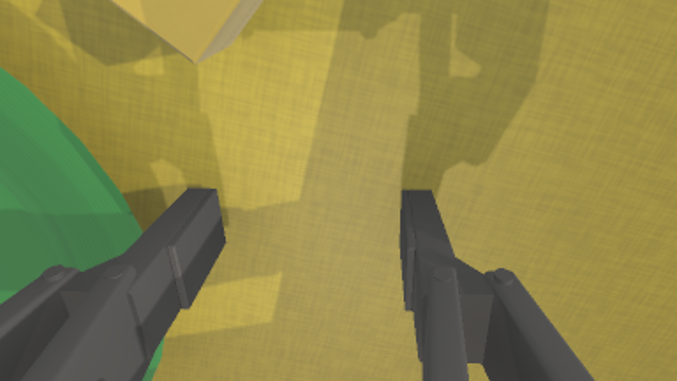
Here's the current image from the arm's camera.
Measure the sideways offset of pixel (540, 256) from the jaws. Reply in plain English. Compared with the fingertips, pixel (540, 256) sits off to the side by 9.0cm to the right.
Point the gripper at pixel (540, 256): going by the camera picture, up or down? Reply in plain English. Aiming the end effector at pixel (540, 256) requires, in the camera image, a move down.
